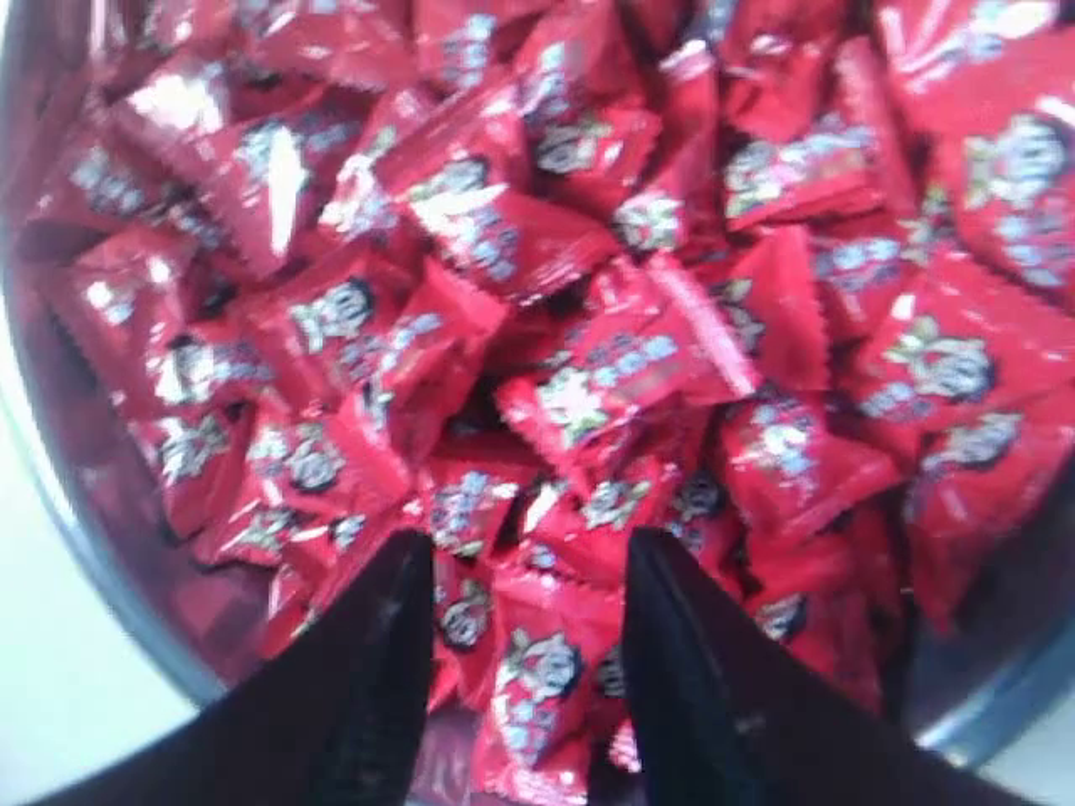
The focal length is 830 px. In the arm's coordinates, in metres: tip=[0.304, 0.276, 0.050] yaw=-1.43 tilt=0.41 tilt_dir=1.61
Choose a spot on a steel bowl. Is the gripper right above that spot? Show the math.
Steel bowl: at (971, 687)
Where the gripper would land: (605, 488)
Error right in the picture ≈ 0.062 m
Error up in the picture ≈ -0.017 m
Picture right, in the arm's axes = (cos(yaw), sin(yaw)) = (cos(-1.43), sin(-1.43)) = (0.140, -0.990)
Picture up, in the arm's axes = (-sin(yaw), cos(yaw)) = (0.990, 0.140)
Move = error right × picture right + error up × picture up = 0.062 × (0.140, -0.990) + (-0.017) × (0.990, 0.140) = (-0.008, -0.064) m
Goal = tip + move = (0.304, 0.276) + (-0.008, -0.064) = (0.296, 0.212) m
Distance to move = √((-0.008)² + (-0.064)²) = 0.064 m
Lined up (within 0.02 m)? 0.064 ≥ 0.02, so no
